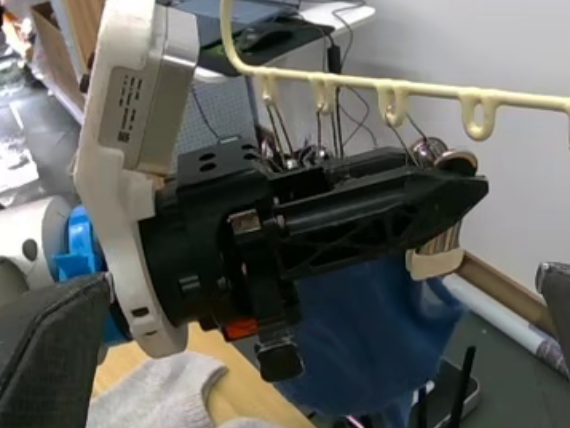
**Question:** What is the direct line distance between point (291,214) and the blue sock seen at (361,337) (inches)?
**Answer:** 3.3 inches.

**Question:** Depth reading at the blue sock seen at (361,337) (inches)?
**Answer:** 10.1 inches.

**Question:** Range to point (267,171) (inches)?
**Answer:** 7.9 inches.

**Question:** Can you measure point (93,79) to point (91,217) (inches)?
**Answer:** 1.6 inches.

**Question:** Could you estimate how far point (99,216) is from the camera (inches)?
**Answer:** 7.0 inches.

